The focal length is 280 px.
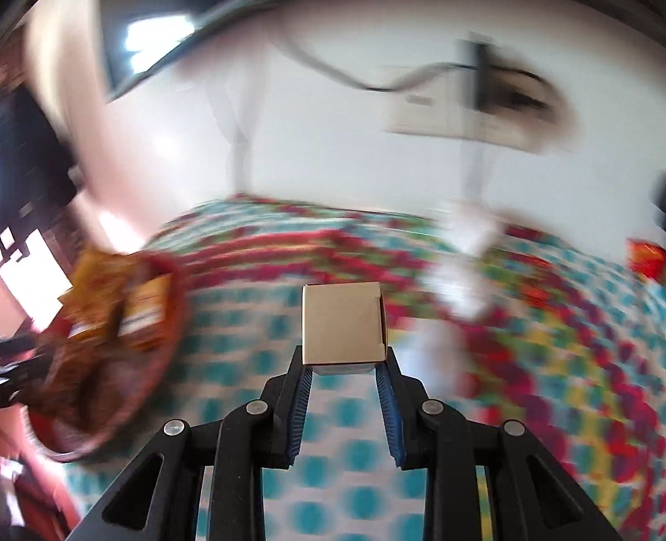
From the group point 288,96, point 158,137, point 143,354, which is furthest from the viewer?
point 158,137

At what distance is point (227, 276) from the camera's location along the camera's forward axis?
328 mm

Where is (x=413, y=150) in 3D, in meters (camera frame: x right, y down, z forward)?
(0.097, -0.149, 0.309)

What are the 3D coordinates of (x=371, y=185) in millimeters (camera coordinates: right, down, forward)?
(52, -118, 369)

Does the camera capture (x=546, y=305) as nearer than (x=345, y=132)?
Yes

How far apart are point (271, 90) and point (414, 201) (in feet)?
0.852

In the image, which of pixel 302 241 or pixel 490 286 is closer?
pixel 490 286

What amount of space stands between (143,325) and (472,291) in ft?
1.033

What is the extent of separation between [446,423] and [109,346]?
0.379m

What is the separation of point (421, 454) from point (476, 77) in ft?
0.912

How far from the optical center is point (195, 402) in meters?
0.185

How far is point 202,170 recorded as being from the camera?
1.652 ft

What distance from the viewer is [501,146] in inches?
9.85

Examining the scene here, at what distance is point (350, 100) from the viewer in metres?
0.300

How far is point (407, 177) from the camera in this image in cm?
33.7

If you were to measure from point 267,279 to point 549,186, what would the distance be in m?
0.355

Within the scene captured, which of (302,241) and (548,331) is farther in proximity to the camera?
(302,241)

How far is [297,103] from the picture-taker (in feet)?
1.089

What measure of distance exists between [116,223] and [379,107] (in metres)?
1.254

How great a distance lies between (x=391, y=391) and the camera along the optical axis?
0.083 m

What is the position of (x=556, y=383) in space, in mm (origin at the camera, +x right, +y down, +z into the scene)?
(181, 89, 156)

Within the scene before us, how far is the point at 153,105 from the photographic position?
437mm

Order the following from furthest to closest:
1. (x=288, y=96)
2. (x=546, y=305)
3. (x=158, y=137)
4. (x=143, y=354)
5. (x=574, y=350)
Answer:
(x=158, y=137) > (x=288, y=96) > (x=143, y=354) > (x=546, y=305) > (x=574, y=350)
